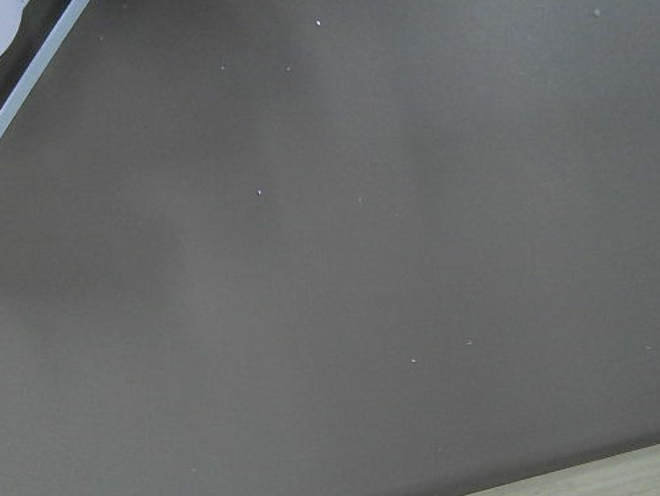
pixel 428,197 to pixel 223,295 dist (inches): 5
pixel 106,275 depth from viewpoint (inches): 14
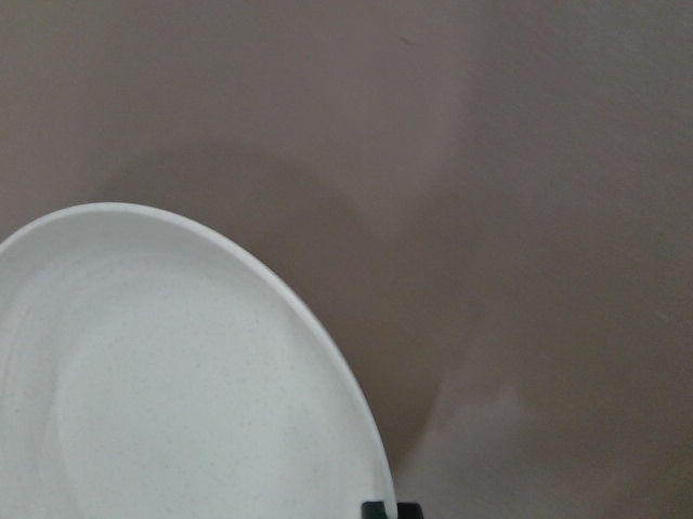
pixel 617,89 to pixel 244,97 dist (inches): 5
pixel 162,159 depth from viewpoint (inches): 9
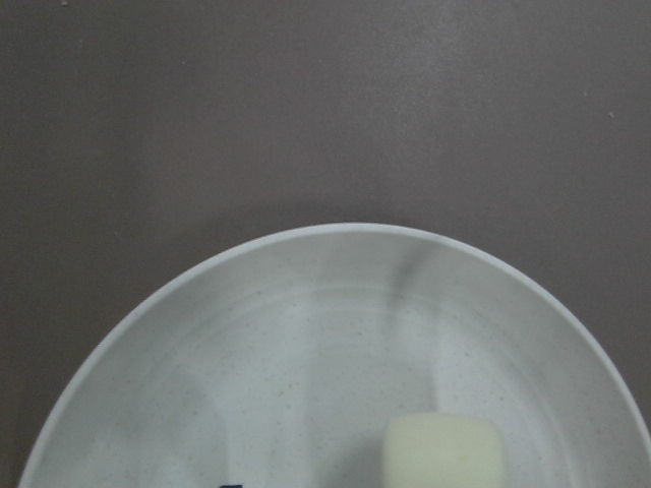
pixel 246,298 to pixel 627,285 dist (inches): 6
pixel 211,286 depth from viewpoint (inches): 6
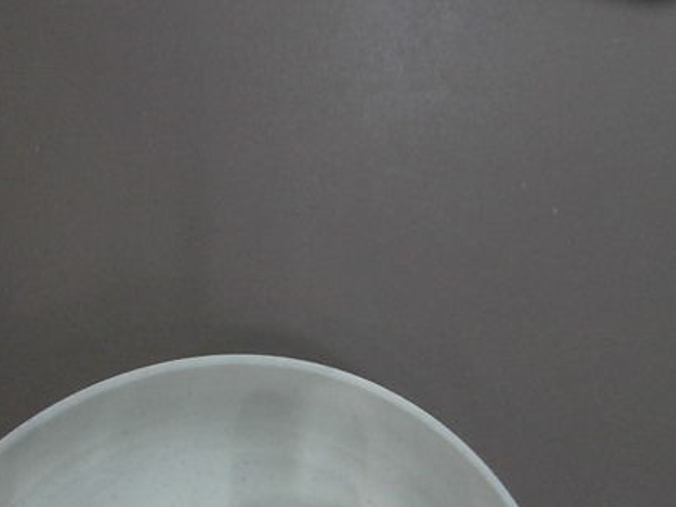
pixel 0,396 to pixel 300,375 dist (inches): 3
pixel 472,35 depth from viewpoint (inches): 11
